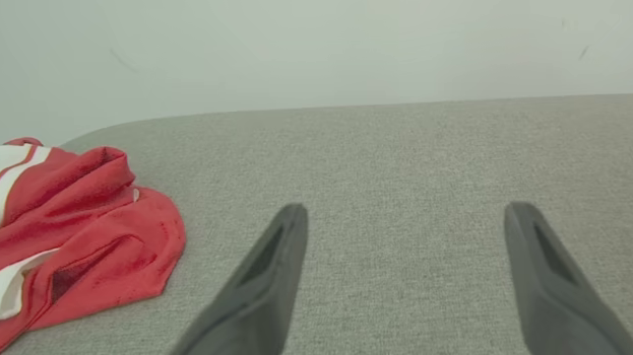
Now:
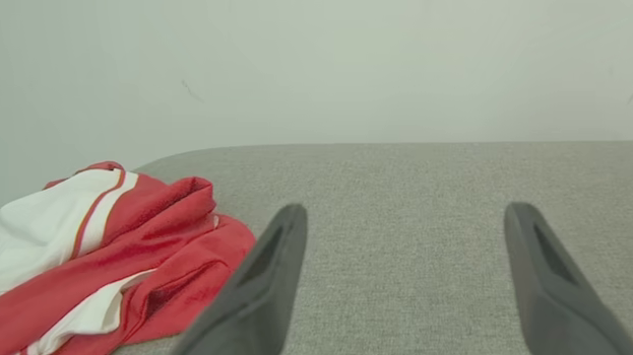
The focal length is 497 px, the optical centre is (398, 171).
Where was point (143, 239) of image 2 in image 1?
[48, 216]
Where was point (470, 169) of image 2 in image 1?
[413, 129]
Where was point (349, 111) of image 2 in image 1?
[293, 76]
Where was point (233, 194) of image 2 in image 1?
[158, 165]
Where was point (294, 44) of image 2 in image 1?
[229, 5]
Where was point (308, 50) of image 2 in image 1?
[245, 12]
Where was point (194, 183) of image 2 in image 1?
[105, 153]
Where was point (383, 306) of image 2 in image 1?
[312, 274]
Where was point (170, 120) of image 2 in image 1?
[102, 92]
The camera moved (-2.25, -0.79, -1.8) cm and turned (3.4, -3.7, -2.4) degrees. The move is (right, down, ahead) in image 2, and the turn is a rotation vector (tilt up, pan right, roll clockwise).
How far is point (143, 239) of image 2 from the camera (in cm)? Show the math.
Match in image 1: (48, 216)
Lens distortion: too large to triangulate
Estimated depth ≈ 29.9 cm
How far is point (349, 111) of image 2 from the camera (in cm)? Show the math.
Match in image 1: (293, 76)
Lens distortion: small
Without the rotation = (293, 76) rotated by (-3.4, 3.7, 2.4) degrees = (330, 104)
Parallax in x = 330 - 349 = -19 px
Pixels from centre = 330 - 398 = -68 px
Depth = (focal length × move right - pixels from centre × move ahead) / parallax = (497 × (-2.25) - (-68) × (-1.8)) / (-19) = (-1118.25 - 122.4) / (-19) = -1240.65 / (-19) = 65.3 cm
